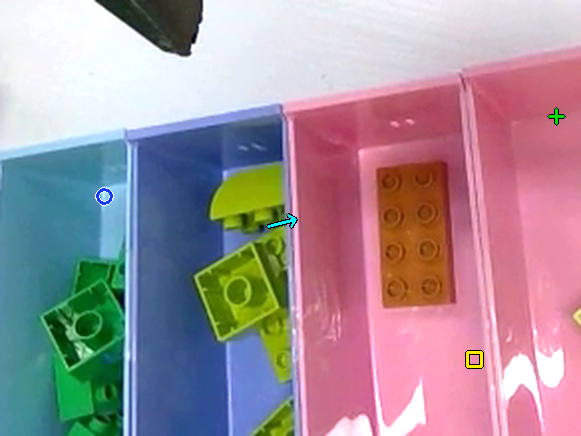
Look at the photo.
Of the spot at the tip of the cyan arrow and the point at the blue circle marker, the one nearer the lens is the spot at the tip of the cyan arrow.
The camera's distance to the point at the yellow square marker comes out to 340 millimeters.
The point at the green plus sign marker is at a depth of 333 millimeters.
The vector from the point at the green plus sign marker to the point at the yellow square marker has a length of 112 millimeters.
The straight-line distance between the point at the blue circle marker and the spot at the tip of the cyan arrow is 163 millimeters.
